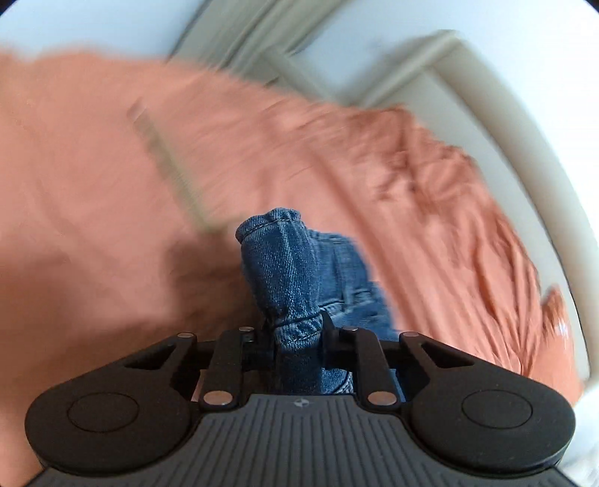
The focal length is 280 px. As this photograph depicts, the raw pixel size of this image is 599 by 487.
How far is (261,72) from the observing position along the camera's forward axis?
0.992m

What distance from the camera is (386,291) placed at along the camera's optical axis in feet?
1.089

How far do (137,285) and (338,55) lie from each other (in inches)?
56.20

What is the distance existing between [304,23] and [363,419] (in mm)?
1426

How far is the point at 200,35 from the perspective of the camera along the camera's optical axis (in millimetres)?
725

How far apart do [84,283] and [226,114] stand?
0.794 feet

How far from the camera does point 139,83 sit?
8.48 inches

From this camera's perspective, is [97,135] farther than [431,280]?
No

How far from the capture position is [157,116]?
0.217 m

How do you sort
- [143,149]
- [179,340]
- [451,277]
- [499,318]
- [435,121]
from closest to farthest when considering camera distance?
[179,340] → [143,149] → [451,277] → [499,318] → [435,121]

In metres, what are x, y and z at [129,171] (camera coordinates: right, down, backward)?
(-0.126, -0.059, -0.175)

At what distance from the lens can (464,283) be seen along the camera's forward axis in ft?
1.971

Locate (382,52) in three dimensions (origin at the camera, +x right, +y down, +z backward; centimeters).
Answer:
(39.3, -93.1, -102.8)

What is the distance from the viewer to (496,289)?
25.67 inches

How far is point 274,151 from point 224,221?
13.4 cm

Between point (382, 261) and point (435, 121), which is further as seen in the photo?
point (435, 121)

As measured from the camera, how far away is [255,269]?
12.6cm
